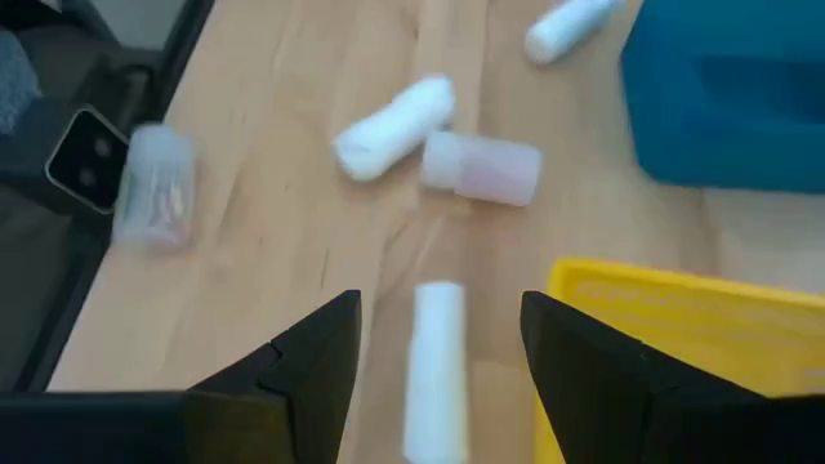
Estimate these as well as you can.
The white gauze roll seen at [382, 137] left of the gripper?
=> yes
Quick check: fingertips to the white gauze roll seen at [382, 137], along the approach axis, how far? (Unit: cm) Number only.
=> 13
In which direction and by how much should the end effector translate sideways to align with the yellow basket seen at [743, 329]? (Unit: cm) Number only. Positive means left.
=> -14
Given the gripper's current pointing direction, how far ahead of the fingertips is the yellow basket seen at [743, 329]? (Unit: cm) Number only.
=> 7
